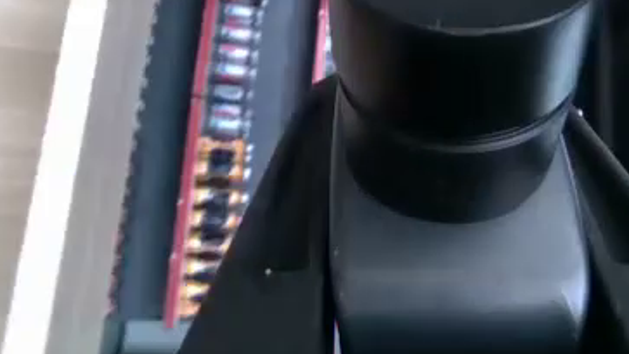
**depth of point <66, 214>
[a] 0.32 metres
[b] 0.16 metres**
a

**How far off is point <47, 235> from whoever took this picture?
[a] 0.04 metres
[b] 0.31 metres
[c] 0.08 metres
[d] 0.15 metres**
b

**distance camera point <104, 61>
[a] 0.20 metres
[b] 0.35 metres**
b

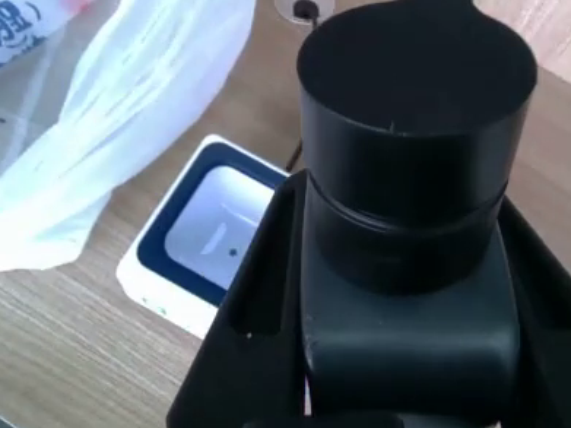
**depth of the white shopping bag at <16, 111>
[a] 0.37 metres
[b] 0.19 metres
[c] 0.69 metres**
a

**How far off is point <119, 326> from whoever took this picture?
[a] 0.71 metres
[b] 0.34 metres**
b

**distance camera point <121, 415>
[a] 0.46 metres
[b] 0.32 metres**
b

